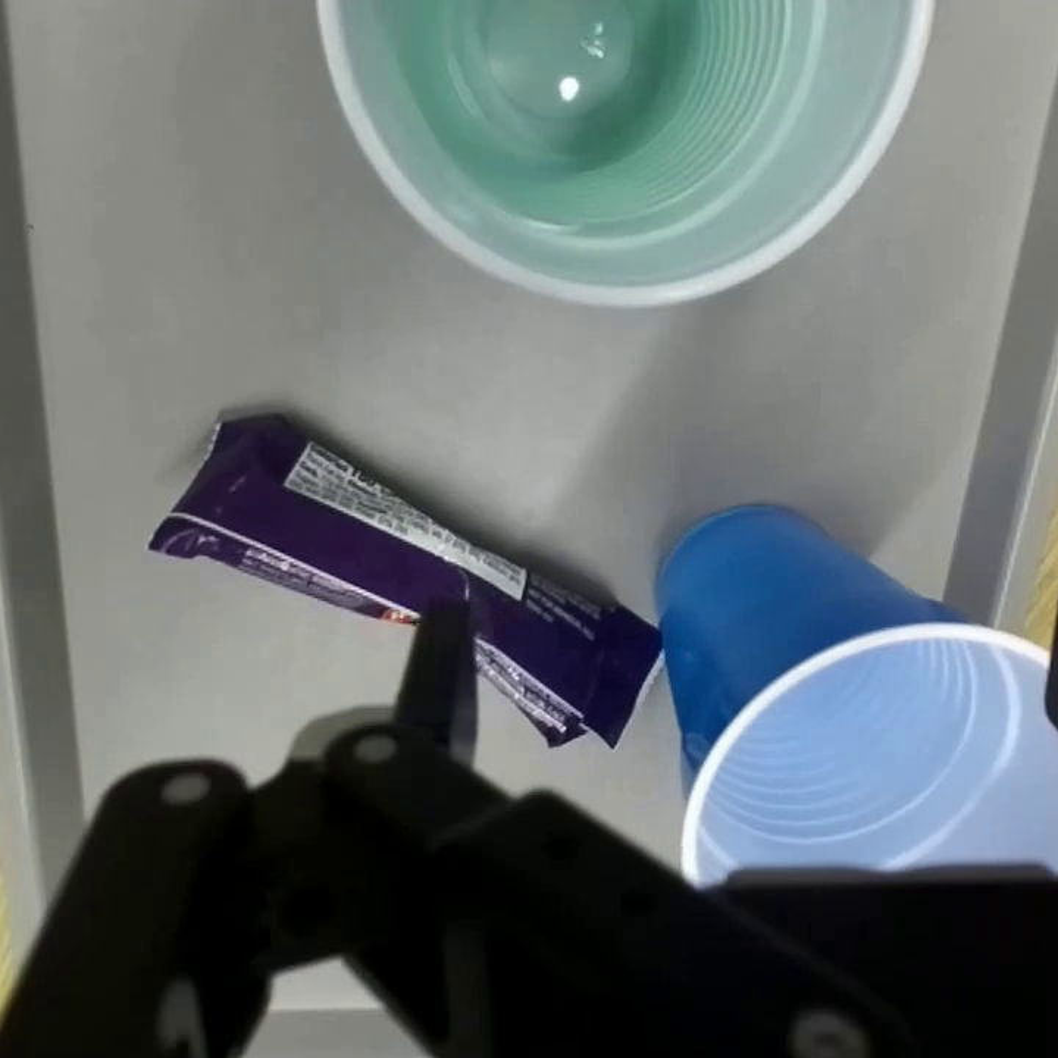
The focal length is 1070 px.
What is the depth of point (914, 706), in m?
0.28
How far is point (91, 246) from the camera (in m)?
0.28
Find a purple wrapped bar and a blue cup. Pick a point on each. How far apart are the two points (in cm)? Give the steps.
Purple wrapped bar: pixel (378, 542), depth ≈ 28.3 cm
Blue cup: pixel (788, 587), depth ≈ 25.4 cm
Difference in the image plane ≈ 10.3 cm
Depth difference = 28.3 - 25.4 = 2.9 cm
Total distance = sqrt(difference in the image plane^2 + depth difference^2) = sqrt(10.3^2 + 2.9^2) = 10.7 cm
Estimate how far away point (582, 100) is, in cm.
27.3
